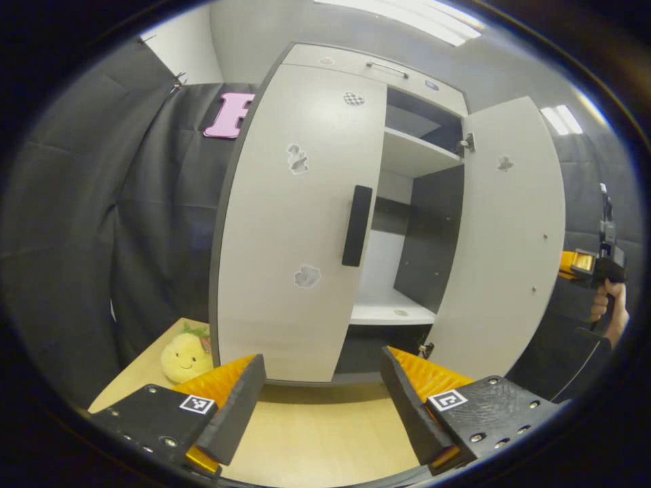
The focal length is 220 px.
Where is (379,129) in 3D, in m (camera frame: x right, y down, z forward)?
(0.111, -0.263, 0.373)

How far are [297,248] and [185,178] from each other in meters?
0.701

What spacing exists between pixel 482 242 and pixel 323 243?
0.337 metres

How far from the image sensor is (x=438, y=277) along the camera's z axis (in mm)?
519

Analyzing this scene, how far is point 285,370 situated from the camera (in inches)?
16.06

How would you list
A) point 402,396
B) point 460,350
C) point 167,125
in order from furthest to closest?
point 167,125, point 460,350, point 402,396

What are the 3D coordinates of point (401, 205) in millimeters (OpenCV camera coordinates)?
(261, -150, 705)

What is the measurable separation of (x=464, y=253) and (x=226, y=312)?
0.531 meters

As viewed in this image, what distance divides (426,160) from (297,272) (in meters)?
0.471

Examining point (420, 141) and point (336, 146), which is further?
point (420, 141)

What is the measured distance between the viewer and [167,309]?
0.755 m

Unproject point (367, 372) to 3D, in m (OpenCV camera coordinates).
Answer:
(0.121, 0.409, 0.502)

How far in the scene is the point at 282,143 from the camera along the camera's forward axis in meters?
0.345

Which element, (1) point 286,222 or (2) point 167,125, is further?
(2) point 167,125

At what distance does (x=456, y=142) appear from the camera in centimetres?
45.4

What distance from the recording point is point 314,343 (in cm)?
40.7

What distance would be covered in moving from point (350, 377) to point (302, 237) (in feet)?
1.446

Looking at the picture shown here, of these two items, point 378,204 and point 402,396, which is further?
point 378,204

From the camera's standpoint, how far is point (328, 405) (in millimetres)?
465

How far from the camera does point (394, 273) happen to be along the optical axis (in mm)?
750

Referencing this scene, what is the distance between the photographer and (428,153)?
1.499 feet

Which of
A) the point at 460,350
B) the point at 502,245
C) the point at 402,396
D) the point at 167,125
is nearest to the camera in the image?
the point at 402,396

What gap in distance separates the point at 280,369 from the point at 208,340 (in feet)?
0.742
